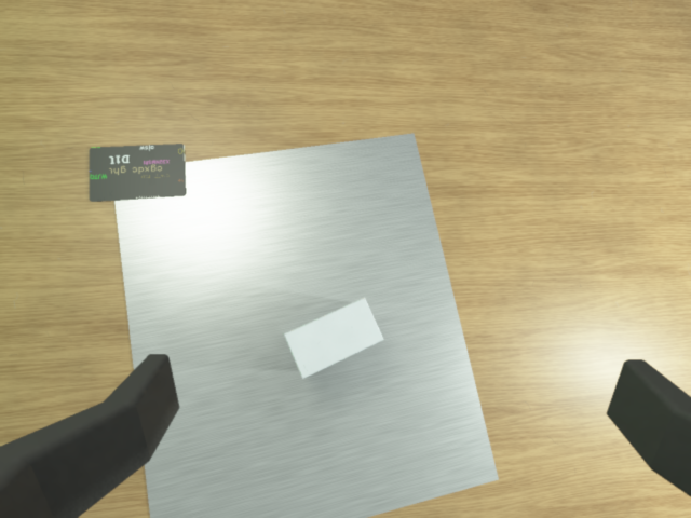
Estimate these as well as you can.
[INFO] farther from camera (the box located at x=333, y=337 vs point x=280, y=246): point x=280, y=246
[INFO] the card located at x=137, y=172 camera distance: 37.0 cm
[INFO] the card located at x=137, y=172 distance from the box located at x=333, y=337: 24.5 cm
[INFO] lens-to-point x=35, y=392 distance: 32.8 cm
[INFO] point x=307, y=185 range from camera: 39.0 cm
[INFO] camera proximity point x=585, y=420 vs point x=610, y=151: point x=585, y=420
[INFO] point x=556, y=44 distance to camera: 46.2 cm
